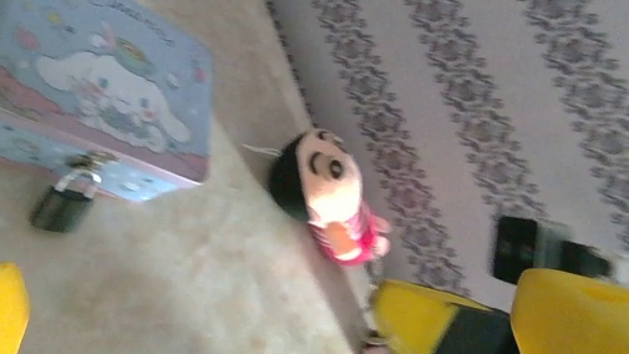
Query: Please state which is smaller in reality, the padlock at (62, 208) or the doll.
Result: padlock
Query: Across the image, toward the doll, which way does the padlock need to go? Left or right?
Result: right
Query: Answer farther or closer: relative to the camera, which way must the doll move to reach the padlock?
Result: closer
